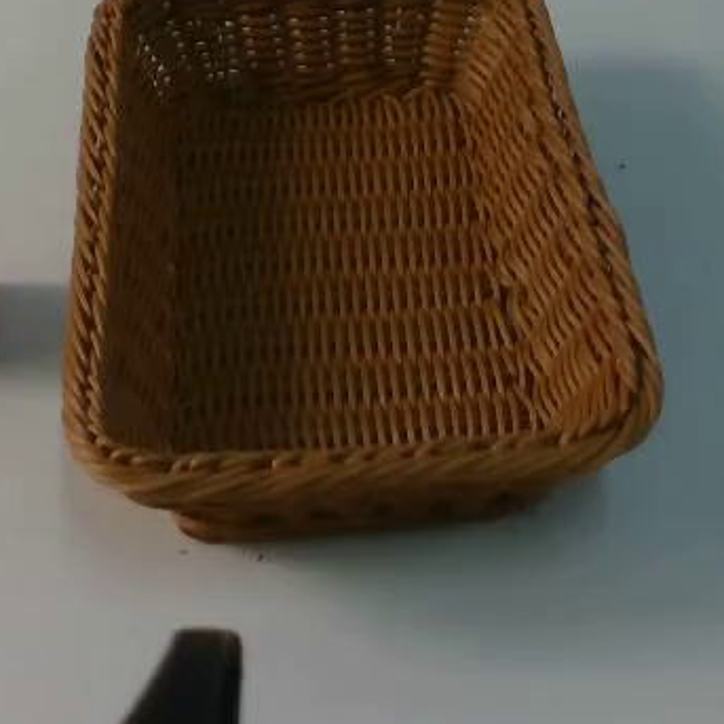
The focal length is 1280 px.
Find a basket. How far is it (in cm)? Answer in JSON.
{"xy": [357, 237], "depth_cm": 55.7}
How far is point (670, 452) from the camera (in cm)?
48.5
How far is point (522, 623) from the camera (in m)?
0.440
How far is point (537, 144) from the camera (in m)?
0.523
